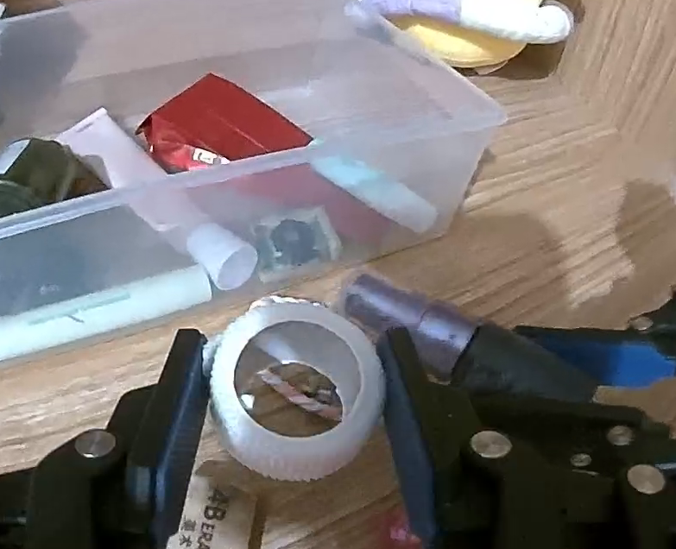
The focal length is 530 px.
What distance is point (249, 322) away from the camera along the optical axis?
0.378 ft

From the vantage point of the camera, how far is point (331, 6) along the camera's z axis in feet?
0.939

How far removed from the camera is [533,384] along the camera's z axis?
0.150 metres

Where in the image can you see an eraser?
[221, 542]

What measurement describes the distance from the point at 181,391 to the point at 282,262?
11.7 cm

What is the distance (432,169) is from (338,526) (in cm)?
14.0

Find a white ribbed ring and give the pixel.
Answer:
(297, 400)

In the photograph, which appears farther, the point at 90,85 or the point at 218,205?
the point at 90,85

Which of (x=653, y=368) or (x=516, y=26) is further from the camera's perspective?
(x=516, y=26)

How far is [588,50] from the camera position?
0.374 meters

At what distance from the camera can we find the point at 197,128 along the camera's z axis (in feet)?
0.808

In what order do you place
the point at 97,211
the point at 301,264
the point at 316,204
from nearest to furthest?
the point at 97,211 → the point at 316,204 → the point at 301,264

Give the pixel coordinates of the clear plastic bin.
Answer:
(461,102)

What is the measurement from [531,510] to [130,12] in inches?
10.93

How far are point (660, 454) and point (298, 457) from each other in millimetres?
87

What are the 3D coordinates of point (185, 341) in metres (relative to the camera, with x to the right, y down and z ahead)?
(-0.033, 0.015, 0.112)

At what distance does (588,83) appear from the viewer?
38.6 centimetres

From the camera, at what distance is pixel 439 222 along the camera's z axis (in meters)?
0.251

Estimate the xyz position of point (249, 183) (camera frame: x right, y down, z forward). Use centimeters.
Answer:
(-2.7, -2.8, 16.2)

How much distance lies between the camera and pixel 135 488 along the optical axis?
0.242 feet
